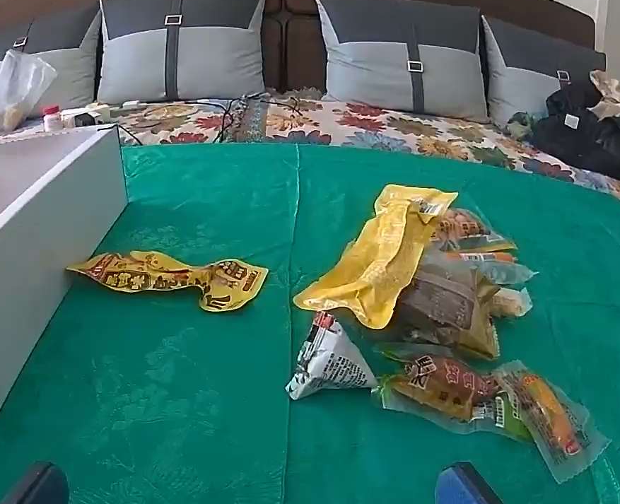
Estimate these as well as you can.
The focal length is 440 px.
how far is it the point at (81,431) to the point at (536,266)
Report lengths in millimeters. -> 461
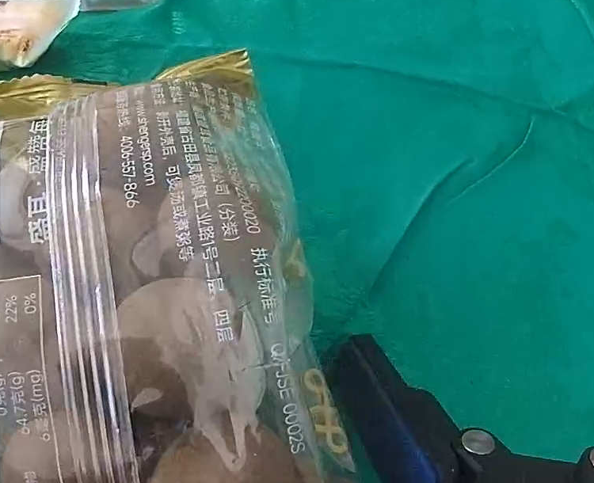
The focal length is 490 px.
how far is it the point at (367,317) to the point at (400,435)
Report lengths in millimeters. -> 50
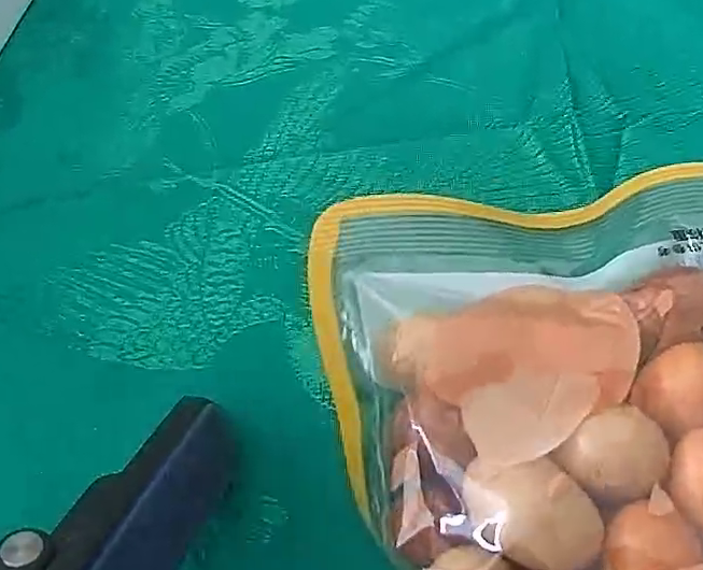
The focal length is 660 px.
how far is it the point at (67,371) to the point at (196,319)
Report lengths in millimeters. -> 33
